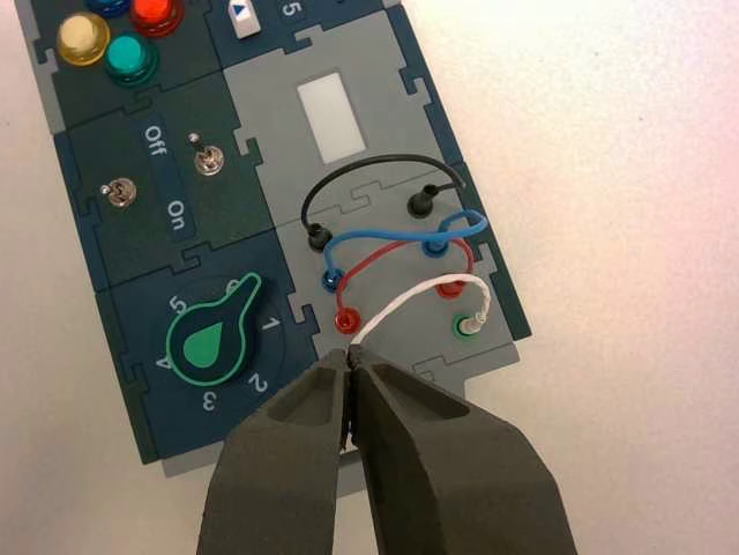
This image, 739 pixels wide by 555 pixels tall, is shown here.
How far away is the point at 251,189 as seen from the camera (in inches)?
10.59

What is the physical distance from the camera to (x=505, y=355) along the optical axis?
26.1 cm

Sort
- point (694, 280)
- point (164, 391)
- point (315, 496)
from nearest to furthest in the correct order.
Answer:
point (315, 496) < point (164, 391) < point (694, 280)

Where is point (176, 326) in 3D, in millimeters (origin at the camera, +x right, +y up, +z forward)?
(-99, -25, 241)

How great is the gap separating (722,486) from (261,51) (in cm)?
39.8

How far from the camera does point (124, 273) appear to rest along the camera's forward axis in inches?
10.40

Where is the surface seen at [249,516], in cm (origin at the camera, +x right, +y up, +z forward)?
(-1.7, -3.4, 6.8)

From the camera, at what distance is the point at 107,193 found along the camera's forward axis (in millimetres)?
256

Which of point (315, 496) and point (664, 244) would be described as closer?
point (315, 496)

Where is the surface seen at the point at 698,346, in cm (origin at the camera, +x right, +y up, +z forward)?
(21.8, -4.6, 34.9)

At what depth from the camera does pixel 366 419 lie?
118 mm

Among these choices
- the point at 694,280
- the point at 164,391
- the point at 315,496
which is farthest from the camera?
the point at 694,280

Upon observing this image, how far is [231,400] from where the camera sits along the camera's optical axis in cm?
25.8

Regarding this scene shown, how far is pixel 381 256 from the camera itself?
265 millimetres

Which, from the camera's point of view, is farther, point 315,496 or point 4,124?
point 4,124

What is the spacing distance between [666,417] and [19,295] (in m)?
0.470

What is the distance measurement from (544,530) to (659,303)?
1.072 feet

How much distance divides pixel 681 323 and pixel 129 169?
0.368 meters

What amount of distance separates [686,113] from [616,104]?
4.8cm

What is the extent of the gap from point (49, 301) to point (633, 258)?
423 mm

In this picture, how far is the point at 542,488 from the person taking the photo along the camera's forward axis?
74mm

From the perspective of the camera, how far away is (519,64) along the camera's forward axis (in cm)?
36.7

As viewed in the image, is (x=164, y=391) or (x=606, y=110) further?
(x=606, y=110)
